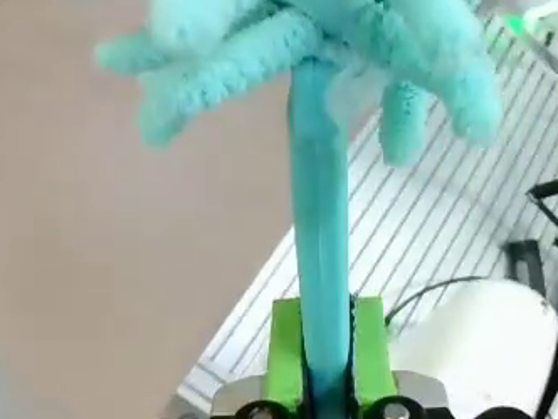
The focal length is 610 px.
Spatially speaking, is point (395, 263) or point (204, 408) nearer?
point (204, 408)

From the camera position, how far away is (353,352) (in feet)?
0.417

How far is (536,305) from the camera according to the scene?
1.629 feet

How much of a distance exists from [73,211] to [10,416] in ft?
0.735

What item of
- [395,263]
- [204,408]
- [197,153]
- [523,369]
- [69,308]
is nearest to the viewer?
[523,369]

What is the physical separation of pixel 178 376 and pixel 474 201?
573 millimetres

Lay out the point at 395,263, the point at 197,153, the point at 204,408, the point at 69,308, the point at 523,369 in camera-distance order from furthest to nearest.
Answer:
the point at 395,263 → the point at 204,408 → the point at 197,153 → the point at 69,308 → the point at 523,369

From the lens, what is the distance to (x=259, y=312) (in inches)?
31.74

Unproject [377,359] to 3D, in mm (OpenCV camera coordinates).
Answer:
(20, 32, 126)

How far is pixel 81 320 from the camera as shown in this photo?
1.917 feet

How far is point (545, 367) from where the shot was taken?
484 mm

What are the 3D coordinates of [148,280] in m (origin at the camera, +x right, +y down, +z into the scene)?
(-0.134, 0.072, 0.615)

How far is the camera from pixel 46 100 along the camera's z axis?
1.963 ft

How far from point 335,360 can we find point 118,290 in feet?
1.674

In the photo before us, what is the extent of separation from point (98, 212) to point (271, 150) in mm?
204

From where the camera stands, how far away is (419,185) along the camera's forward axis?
0.919m

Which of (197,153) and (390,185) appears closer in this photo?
(197,153)

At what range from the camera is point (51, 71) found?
1.978 feet

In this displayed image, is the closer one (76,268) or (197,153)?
(76,268)

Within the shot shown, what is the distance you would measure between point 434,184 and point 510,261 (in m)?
0.191

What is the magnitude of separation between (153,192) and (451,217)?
50.3cm

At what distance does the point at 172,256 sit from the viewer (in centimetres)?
62.7

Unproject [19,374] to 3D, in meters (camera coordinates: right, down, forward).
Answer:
(-0.261, 0.164, 0.559)
